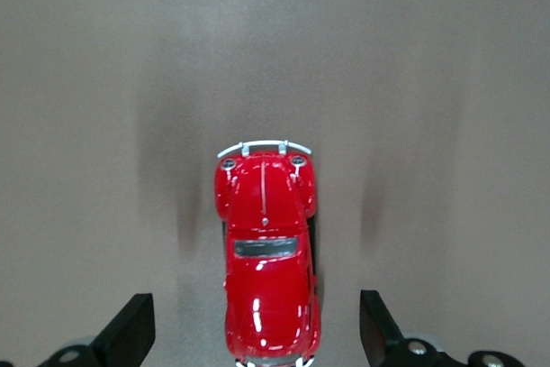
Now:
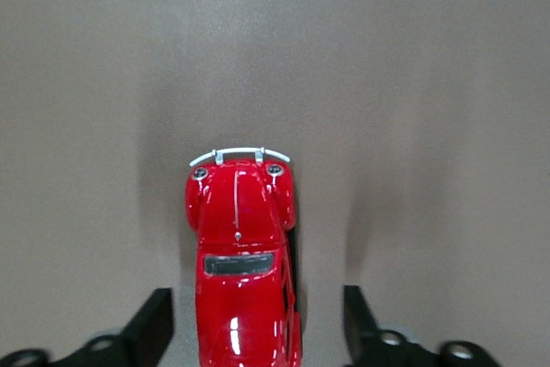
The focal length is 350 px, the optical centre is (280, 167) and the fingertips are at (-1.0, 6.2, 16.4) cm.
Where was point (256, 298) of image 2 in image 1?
[282, 278]
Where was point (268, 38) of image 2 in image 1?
[290, 38]
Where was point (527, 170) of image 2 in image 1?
[527, 164]
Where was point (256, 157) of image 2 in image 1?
[279, 149]
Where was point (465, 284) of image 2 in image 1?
[469, 273]
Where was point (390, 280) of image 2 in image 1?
[399, 267]
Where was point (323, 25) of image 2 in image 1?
[342, 27]
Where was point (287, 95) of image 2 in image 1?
[307, 91]
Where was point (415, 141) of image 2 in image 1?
[422, 135]
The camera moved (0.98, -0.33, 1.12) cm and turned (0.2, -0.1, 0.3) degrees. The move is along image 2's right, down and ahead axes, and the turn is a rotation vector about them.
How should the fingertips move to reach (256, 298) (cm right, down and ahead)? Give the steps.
Match in image 1: (282, 278)
Lens distortion: small
With the camera's turn undone = (282, 278) rotated by (-0.2, 0.1, -0.3) degrees = (283, 279)
Parallax in x = 283 − 256 = 27 px
Pixels from centre = 283 − 280 = 3 px
Depth = (focal length × move right − pixels from centre × move ahead) ÷ parallax = (350 × 0.98 − 3 × 1.12) ÷ 27 = (343 − 3.36) ÷ 27 = 339.64 ÷ 27 = 12.6 cm
Right of the camera = (x − centre x) × depth ÷ focal length = (256 − 280) × 12.6 ÷ 350 = -0.9 cm
Down from the camera = (y − centre y) × depth ÷ focal length = (298 − 167) × 12.6 ÷ 350 = 4.7 cm
Offset = (right, down, depth) − fingertips = (-0.9, 4.7, 12.6) − (-1.0, 6.2, 16.4) = (0.1, -1.5, -3.8) cm
Between the fingers? no
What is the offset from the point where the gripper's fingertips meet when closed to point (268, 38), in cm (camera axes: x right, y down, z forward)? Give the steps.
Match in image 1: (290, 38)
Lens distortion: small
With the camera's turn undone = (290, 38) rotated by (-0.2, 0.1, -0.3) degrees = (290, 39)
Parallax in x = 290 − 268 = 22 px
Pixels from centre = 290 − 280 = 10 px
Depth = (focal length × move right − pixels from centre × move ahead) ÷ parallax = (350 × 0.98 − 10 × 1.12) ÷ 22 = (343 − 11.2) ÷ 22 = 331.8 ÷ 22 = 15.1 cm
Right of the camera = (x − centre x) × depth ÷ focal length = (268 − 280) × 15.1 ÷ 350 = -0.5 cm
Down from the camera = (y − centre y) × depth ÷ focal length = (38 − 167) × 15.1 ÷ 350 = -5.6 cm
Offset = (right, down, depth) − fingertips = (-0.5, -5.6, 15.1) − (-1.0, 6.2, 16.4) = (0.5, -11.8, -1.3) cm
Between the fingers? no
